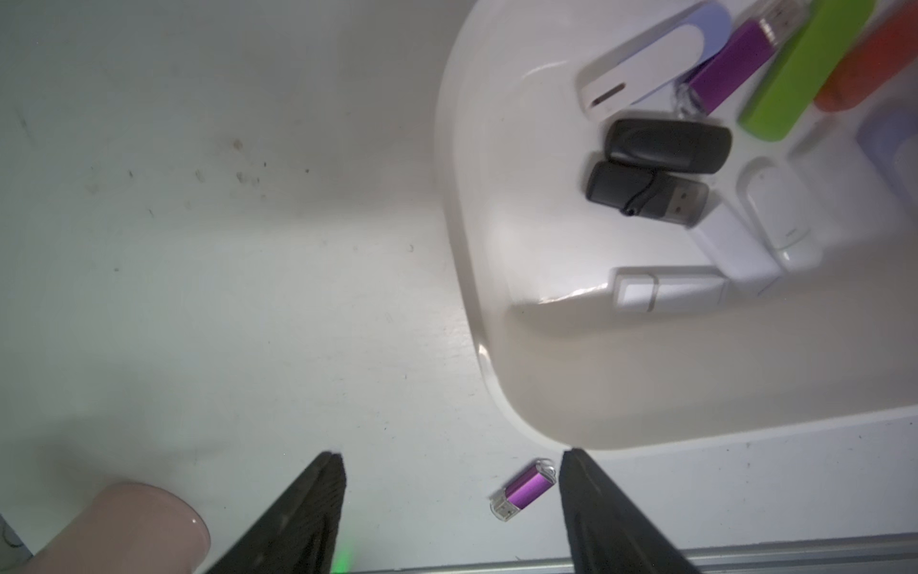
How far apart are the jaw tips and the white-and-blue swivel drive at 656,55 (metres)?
0.175
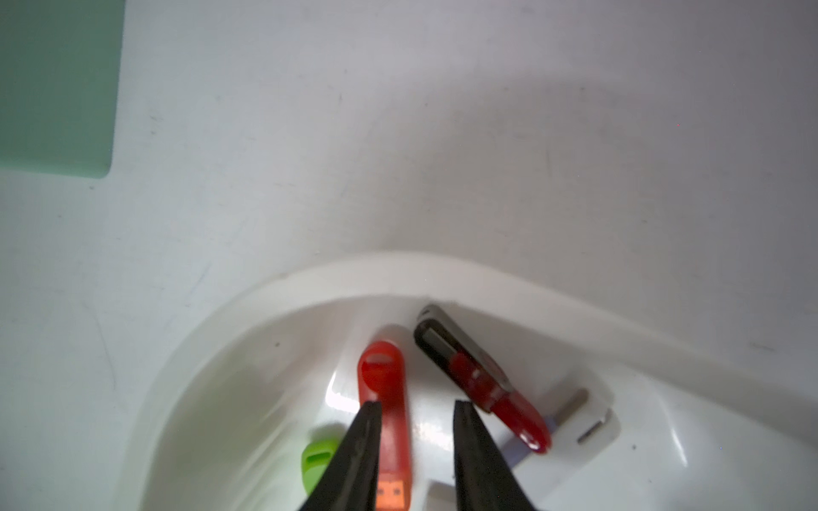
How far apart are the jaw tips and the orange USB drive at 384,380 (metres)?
0.015
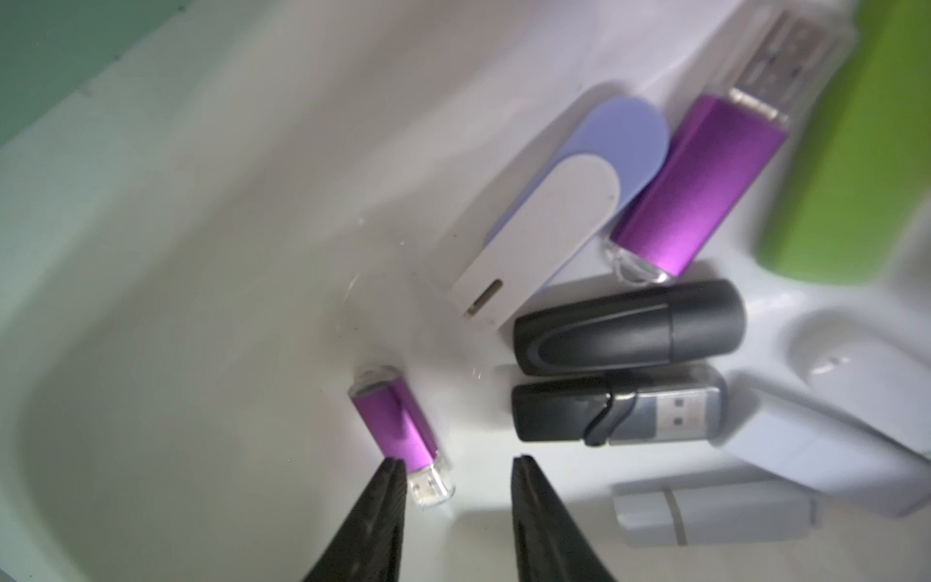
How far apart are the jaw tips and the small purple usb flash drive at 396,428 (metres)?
0.030
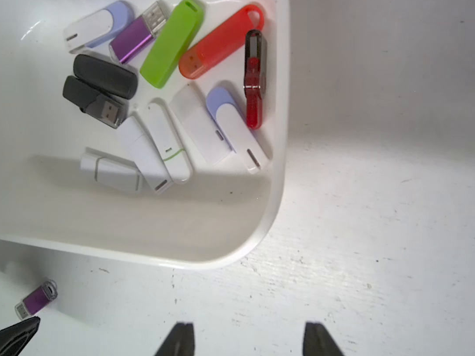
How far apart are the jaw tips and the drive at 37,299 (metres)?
0.268
